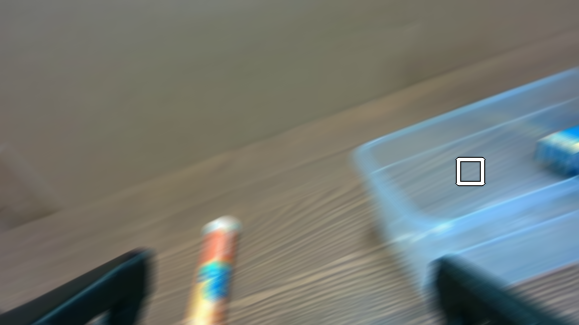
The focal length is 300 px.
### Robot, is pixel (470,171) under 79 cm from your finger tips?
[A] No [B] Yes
[B]

